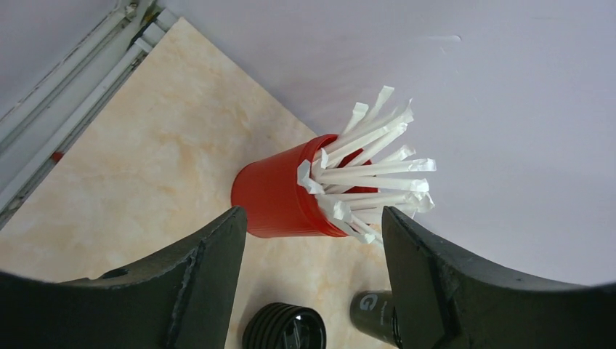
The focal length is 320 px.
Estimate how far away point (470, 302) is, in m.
0.066
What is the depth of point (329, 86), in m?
0.436
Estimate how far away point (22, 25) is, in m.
0.225
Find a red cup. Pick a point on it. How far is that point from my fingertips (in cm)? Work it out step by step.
Where the fingertips would meet: pixel (313, 215), depth: about 14.9 cm
Red cup: pixel (285, 214), depth: about 33.1 cm
Ahead = object depth - fingertip depth = 33.1 - 14.9 = 18.2 cm
Right of the fingertips: about -2.9 cm
Down from the fingertips: about 2.3 cm
Distance = sqrt(ahead^2 + right^2 + down^2) = sqrt(18.2^2 + (-2.9)^2 + 2.3^2) = 18.6 cm
